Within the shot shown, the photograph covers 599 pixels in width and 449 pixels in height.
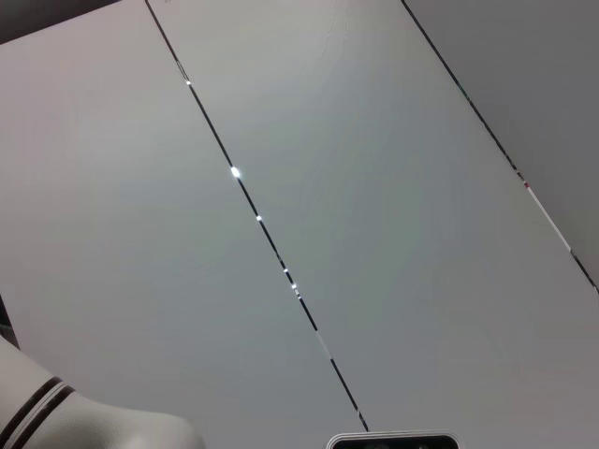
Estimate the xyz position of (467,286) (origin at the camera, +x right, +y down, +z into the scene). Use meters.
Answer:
(0.240, 0.091, 0.846)

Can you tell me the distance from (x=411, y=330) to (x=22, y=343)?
54.0 cm

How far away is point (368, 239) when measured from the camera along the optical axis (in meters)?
0.854

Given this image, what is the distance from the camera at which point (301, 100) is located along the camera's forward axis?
2.948ft

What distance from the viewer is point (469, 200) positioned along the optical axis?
34.44 inches

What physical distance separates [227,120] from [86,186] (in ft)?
0.759

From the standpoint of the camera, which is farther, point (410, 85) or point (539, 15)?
point (410, 85)

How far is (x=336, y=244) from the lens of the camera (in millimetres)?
849

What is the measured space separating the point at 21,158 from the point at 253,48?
15.25 inches

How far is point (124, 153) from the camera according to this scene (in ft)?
2.789

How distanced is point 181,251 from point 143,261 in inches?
2.13

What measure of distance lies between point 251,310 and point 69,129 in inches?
15.09

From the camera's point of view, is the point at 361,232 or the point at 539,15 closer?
the point at 539,15

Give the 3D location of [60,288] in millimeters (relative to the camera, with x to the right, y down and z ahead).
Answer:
(-342, 88, 798)

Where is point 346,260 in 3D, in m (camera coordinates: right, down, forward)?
(0.061, 0.052, 0.845)

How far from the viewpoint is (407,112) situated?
2.963 feet

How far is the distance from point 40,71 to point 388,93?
53.8 cm

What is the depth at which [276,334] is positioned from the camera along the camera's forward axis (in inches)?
31.68

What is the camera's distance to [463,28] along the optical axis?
0.857 meters

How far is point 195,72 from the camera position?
0.898 metres

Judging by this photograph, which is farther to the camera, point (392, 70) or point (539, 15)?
point (392, 70)
